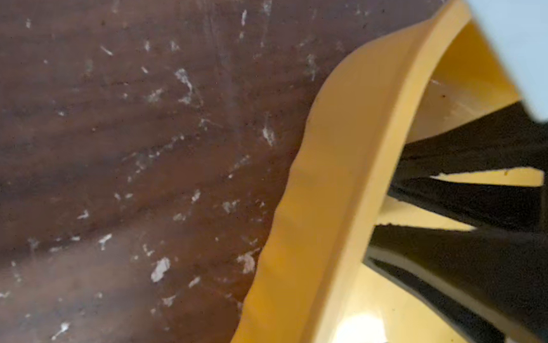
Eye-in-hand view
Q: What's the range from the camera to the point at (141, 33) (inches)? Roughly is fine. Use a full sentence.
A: In this image, the depth of the point at (141, 33) is roughly 5 in.
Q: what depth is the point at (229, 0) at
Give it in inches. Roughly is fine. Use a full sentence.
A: From the lens, the point at (229, 0) is about 5 in away.
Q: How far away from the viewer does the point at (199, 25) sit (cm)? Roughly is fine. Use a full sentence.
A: The estimated depth of the point at (199, 25) from the camera is 13 cm.
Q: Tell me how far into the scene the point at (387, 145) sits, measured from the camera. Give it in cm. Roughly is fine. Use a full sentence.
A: In camera coordinates, the point at (387, 145) has a depth of 10 cm.
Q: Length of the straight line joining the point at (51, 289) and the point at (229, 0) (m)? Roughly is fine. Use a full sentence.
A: The point at (51, 289) and the point at (229, 0) are 0.10 m apart.
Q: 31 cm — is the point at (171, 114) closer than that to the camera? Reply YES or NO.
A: YES
